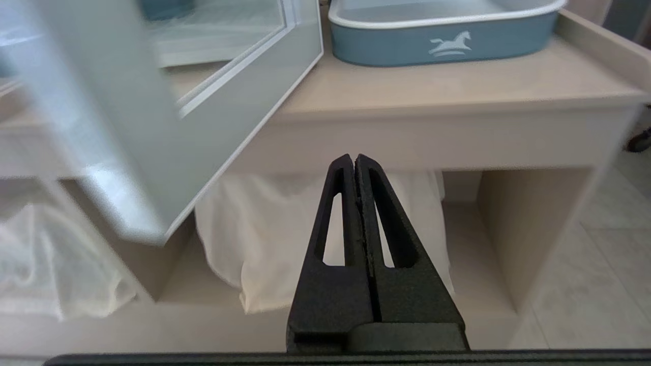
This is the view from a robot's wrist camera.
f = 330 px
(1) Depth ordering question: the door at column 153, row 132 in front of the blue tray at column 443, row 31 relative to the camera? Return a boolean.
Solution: True
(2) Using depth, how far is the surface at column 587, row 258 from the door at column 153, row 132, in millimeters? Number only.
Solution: 1467
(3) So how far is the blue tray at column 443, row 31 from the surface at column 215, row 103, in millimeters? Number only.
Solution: 334
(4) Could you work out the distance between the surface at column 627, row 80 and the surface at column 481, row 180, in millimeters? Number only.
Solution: 510
